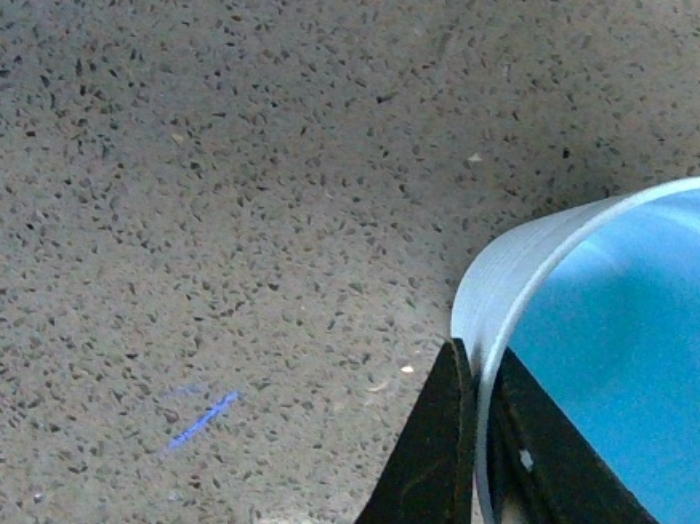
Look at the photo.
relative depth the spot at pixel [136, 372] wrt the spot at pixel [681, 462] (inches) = 1.9
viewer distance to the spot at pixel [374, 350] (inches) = 7.0
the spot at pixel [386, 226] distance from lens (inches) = 7.0
